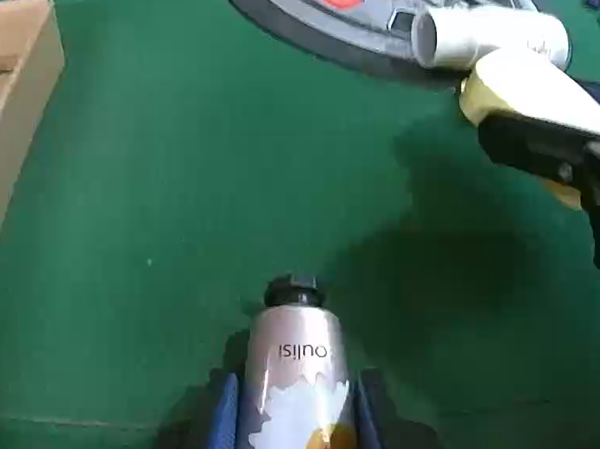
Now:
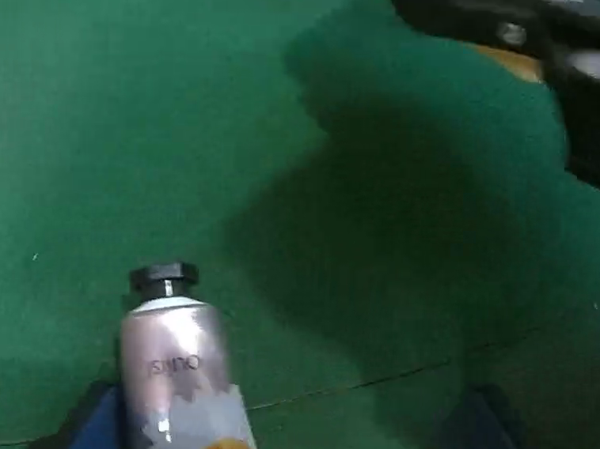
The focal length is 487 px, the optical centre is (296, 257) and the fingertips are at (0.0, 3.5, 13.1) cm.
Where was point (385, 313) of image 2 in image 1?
[451, 362]
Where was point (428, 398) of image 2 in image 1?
[481, 437]
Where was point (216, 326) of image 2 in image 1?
[338, 334]
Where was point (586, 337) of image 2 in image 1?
out of view
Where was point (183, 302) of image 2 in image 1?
[315, 309]
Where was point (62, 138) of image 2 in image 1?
[180, 164]
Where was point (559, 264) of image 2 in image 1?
[594, 345]
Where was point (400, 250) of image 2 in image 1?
[466, 315]
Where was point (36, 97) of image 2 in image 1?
[160, 123]
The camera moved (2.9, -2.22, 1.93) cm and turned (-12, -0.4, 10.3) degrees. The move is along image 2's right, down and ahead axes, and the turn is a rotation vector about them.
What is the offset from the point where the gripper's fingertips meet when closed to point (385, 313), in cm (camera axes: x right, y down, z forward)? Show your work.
Match in image 1: (451, 362)
Lens distortion: small
Without the rotation = (451, 362) rotated by (12, 0.4, -10.3) degrees = (459, 230)
Shift in y = 230 − 313 = -83 px
Pixels from centre = 230 − 257 = -27 px
Depth = (focal length × move down − pixels from centre × move ahead) ÷ shift = (487 × (-2.22) − (-27) × 1.93) ÷ (-83) = (-1081.14 − (-52.11)) ÷ (-83) = -1029.03 ÷ (-83) = 12.4 cm
Right of the camera = (x − centre x) × depth ÷ focal length = (385 − 296) × 12.4 ÷ 487 = 2.3 cm
Down from the camera = (y − centre y) × depth ÷ focal length = (313 − 257) × 12.4 ÷ 487 = 1.4 cm
Offset = (right, down, depth) − fingertips = (2.3, 1.4, 12.4) − (0.0, 3.5, 13.1) = (2.3, -2.1, -0.7) cm
If I closed now, would that point be between the fingertips? no
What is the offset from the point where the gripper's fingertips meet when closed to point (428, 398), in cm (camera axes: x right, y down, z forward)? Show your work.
Match in image 1: (481, 437)
Lens distortion: noticeable, but triangulation still works here
Without the rotation = (481, 437) rotated by (12, 0.4, -10.3) degrees = (495, 295)
Shift in y = 295 − 398 = -103 px
Pixels from centre = 295 − 257 = 38 px
Depth = (focal length × move down − pixels from centre × move ahead) ÷ shift = (487 × (-2.22) − 38 × 1.93) ÷ (-103) = (-1081.14 − 73.34) ÷ (-103) = -1154.48 ÷ (-103) = 11.2 cm
Right of the camera ≈ 3.2 cm
Down from the camera ≈ 3.4 cm
Offset = (right, down, depth) − fingertips = (3.2, 3.4, 11.2) − (0.0, 3.5, 13.1) = (3.2, -0.1, -1.9) cm
If I closed now, would that point be between the fingertips? maybe
